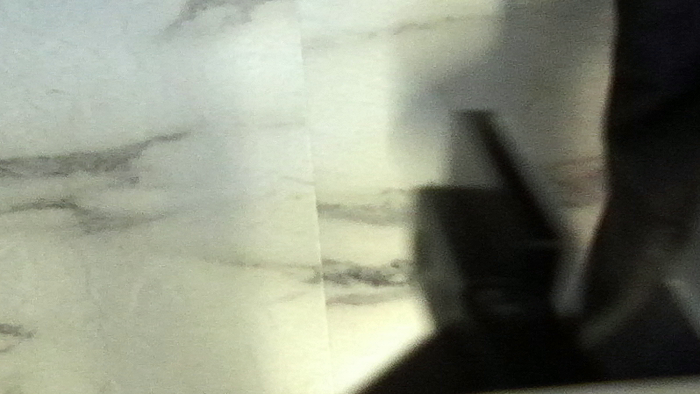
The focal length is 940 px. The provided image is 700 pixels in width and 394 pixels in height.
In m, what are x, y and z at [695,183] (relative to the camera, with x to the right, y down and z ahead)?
(0.053, -0.002, 0.158)

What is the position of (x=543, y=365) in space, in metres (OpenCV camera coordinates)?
(0.020, 0.018, 0.108)

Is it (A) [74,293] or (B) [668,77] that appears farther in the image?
(A) [74,293]

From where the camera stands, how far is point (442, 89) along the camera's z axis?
0.674 ft

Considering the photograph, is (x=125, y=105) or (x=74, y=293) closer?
(x=125, y=105)

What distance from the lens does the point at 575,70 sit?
0.649 ft

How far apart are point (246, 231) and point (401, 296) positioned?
40 mm

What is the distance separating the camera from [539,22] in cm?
19.4

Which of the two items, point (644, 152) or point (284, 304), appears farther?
point (284, 304)

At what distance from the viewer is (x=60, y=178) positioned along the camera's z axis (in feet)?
0.786

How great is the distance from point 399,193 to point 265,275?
4.4cm

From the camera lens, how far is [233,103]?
0.217 meters

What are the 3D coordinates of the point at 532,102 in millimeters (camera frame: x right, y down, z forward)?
(37, -19, 203)

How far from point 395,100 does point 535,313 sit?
0.098m

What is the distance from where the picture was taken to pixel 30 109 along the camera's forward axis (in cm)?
23.0

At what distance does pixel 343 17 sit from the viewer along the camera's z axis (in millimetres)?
201

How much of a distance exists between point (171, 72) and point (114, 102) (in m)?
0.018

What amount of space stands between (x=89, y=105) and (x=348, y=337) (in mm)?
87

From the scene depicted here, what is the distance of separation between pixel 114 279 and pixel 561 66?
128mm

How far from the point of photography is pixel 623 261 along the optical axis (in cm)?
21.1

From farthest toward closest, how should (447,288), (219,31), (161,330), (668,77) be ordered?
(161,330) > (219,31) > (668,77) > (447,288)

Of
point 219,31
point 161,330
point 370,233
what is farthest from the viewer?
point 161,330

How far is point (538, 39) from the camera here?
196 mm
